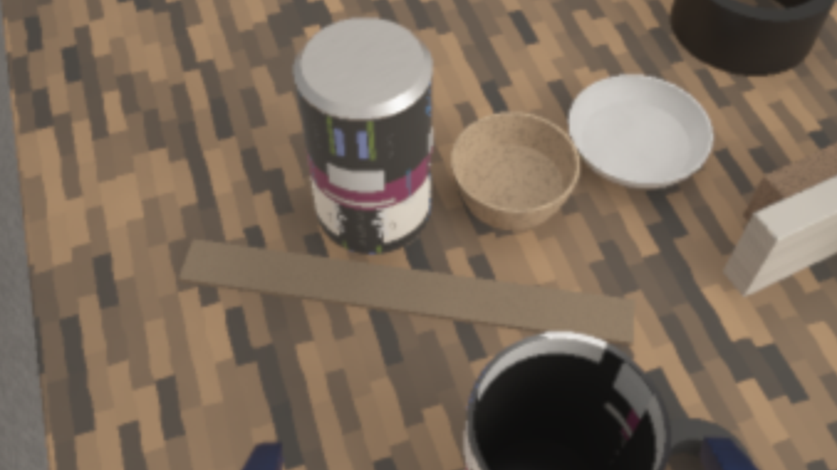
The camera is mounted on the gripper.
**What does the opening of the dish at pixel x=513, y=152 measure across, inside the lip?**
6.9 centimeters.

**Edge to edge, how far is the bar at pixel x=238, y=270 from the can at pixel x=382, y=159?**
0.5 centimeters.

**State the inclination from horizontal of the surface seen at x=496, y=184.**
0°.

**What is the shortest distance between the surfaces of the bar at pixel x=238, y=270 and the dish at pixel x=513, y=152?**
3.4 centimeters.

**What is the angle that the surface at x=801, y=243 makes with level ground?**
89°.

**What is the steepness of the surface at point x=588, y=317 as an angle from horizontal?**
0°.

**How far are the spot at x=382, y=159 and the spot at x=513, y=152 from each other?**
13.1 centimeters.

